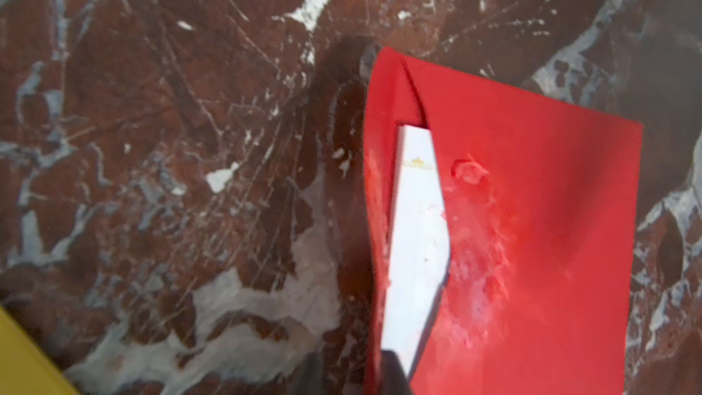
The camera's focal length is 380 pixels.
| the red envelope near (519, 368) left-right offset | Right: 0.05 meters |
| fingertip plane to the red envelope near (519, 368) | 0.02 meters |
